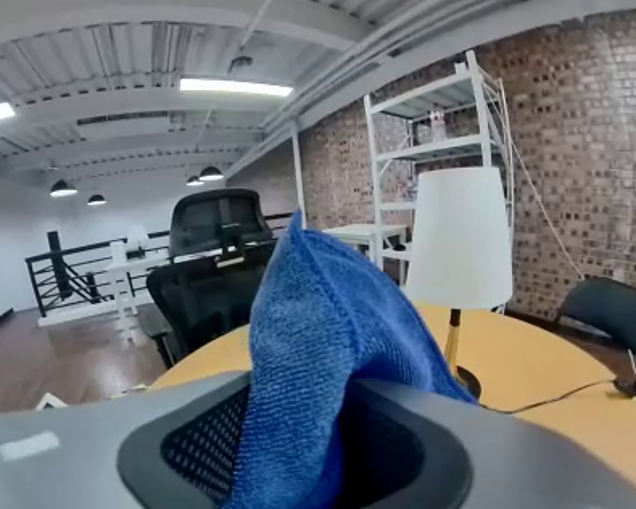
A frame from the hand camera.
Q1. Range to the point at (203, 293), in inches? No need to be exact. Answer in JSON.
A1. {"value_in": 31}

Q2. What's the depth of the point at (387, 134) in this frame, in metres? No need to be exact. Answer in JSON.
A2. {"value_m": 2.48}

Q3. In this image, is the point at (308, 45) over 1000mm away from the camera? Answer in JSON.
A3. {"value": true}

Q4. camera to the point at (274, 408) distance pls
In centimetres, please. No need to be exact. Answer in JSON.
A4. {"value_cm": 7}

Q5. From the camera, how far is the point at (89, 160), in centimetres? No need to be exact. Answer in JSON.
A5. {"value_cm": 347}

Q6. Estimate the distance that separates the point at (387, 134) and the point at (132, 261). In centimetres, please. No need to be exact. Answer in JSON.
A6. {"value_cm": 296}

